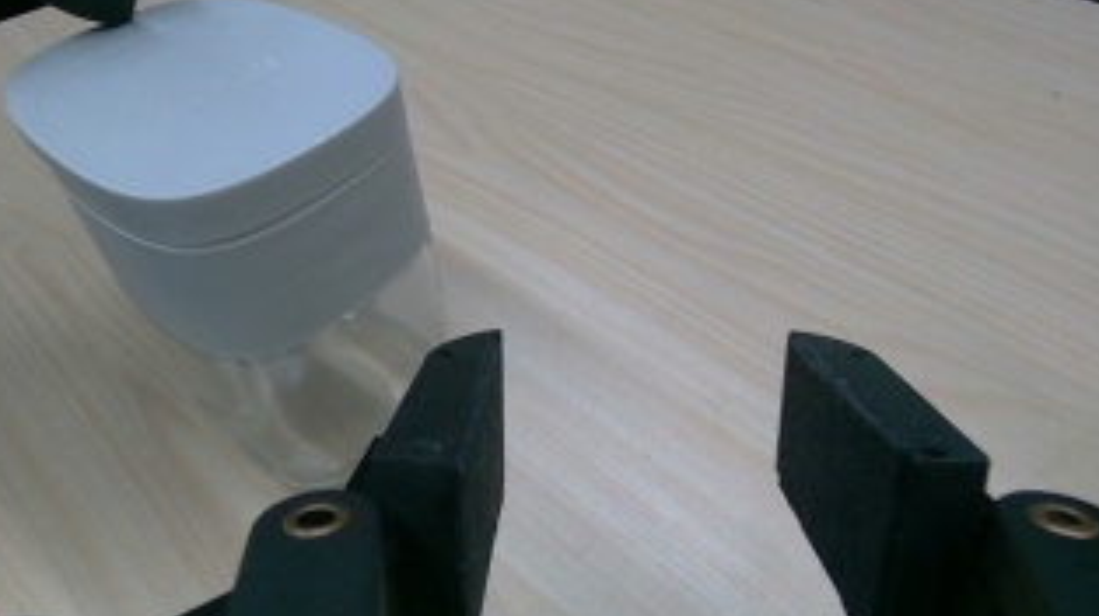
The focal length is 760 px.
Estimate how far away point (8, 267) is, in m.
0.300
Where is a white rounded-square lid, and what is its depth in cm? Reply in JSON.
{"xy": [201, 113], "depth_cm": 16.8}
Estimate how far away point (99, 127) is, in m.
0.164
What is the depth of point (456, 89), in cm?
38.7
